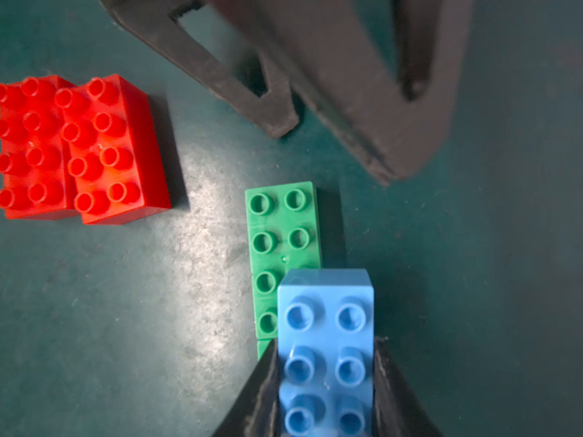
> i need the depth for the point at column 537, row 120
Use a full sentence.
In camera coordinates, the point at column 537, row 120 has a depth of 12.2 cm.
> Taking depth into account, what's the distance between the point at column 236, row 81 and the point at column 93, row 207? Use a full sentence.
The direct distance between the point at column 236, row 81 and the point at column 93, row 207 works out to 8.9 cm.
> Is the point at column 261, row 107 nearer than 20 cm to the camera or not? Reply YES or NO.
YES.
